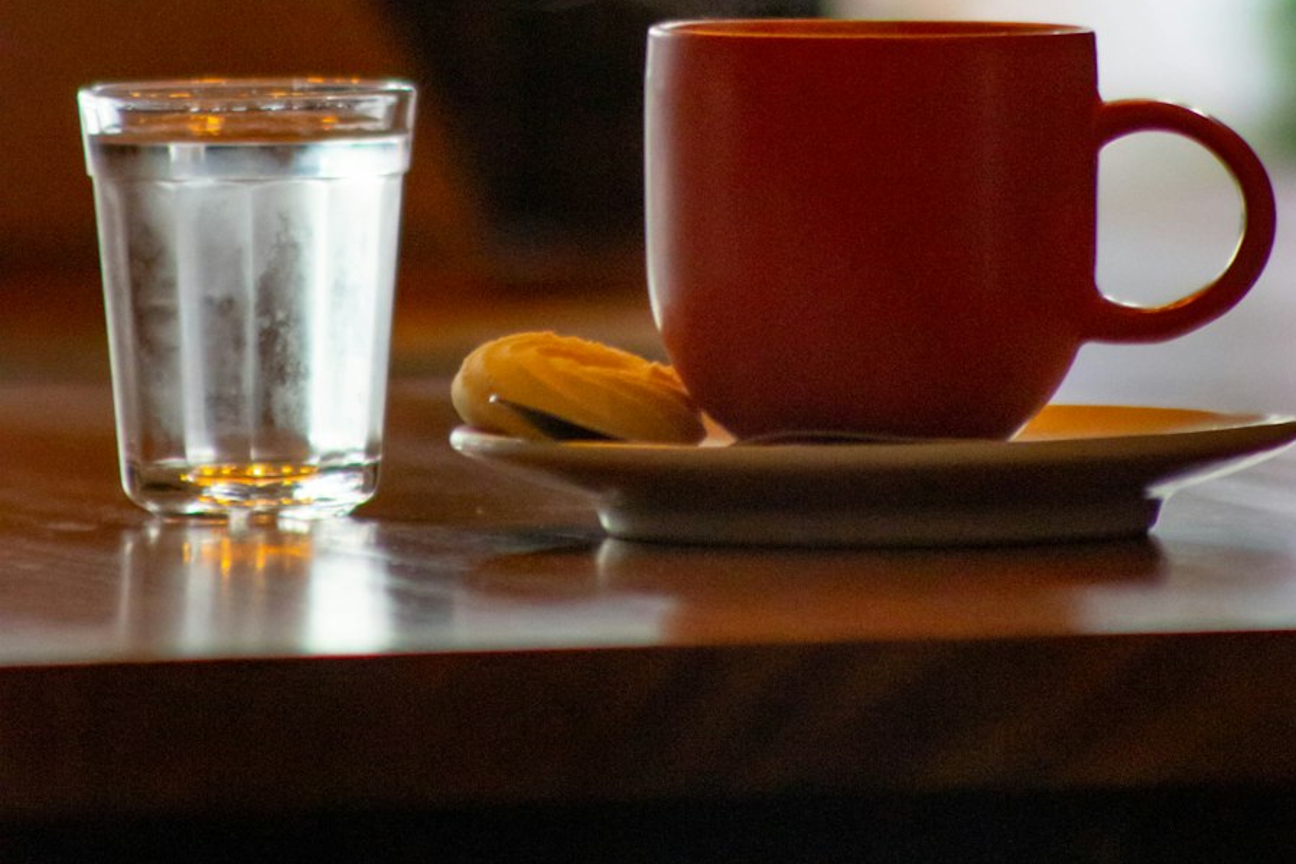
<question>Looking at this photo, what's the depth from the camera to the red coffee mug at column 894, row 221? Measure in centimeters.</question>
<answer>77.7cm.</answer>
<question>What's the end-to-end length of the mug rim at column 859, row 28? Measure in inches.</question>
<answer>That's around 3.2in.</answer>
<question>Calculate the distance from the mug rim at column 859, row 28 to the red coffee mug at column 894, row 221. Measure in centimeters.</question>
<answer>Around 4.4cm, point to point.</answer>
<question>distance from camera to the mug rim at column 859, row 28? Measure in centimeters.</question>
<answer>Roughly 80.6cm from the viewpoint.</answer>
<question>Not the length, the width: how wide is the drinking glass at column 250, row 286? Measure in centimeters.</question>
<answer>Probably around 5.2cm.</answer>
